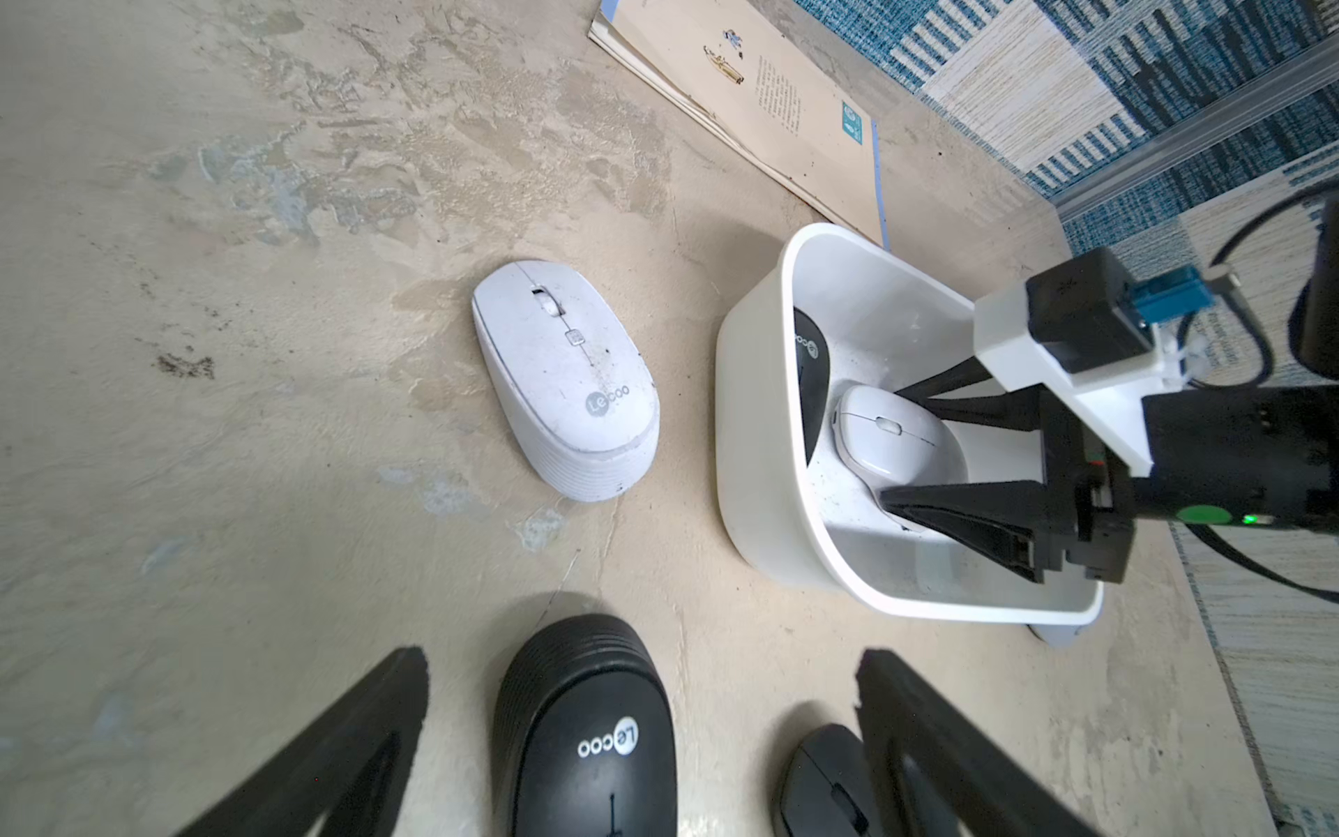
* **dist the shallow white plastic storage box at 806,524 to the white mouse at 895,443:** 14.0 centimeters
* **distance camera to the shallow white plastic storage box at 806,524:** 16.3 centimeters
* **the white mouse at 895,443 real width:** 5.2 centimeters
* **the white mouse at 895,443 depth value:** 27.1 centimeters
